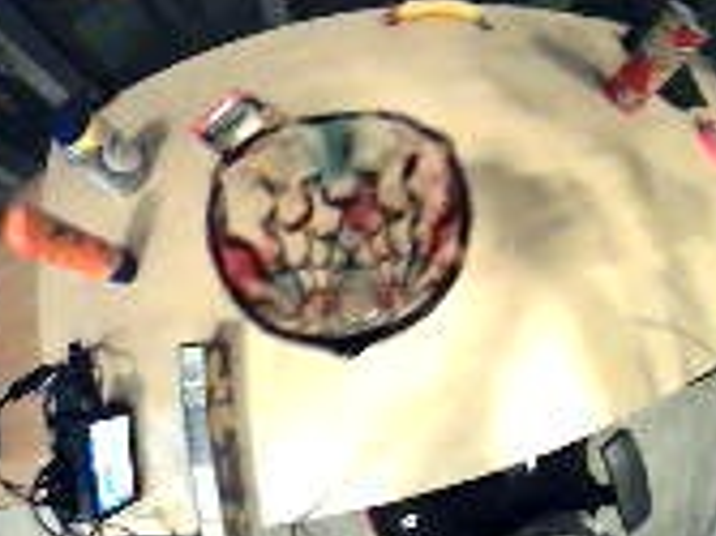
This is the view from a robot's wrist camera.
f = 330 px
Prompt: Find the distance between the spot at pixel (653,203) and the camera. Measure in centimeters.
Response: 42.4

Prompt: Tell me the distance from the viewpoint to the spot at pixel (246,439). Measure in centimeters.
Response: 36.8

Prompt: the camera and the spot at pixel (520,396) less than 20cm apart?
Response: no

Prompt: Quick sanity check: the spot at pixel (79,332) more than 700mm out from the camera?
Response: no

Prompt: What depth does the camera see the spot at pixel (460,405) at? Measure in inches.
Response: 14.1

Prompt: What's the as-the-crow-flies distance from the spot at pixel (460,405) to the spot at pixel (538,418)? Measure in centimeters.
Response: 10.2

